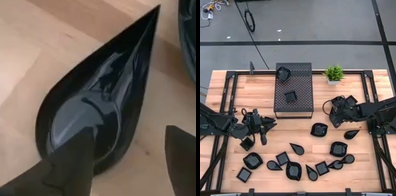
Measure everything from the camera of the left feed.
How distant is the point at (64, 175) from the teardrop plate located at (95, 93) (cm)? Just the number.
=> 6.7
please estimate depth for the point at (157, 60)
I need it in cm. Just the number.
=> 14.0
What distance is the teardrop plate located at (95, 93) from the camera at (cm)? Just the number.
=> 12.6
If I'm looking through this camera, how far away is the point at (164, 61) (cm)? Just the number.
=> 13.9
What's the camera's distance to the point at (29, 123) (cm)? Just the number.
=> 14.4
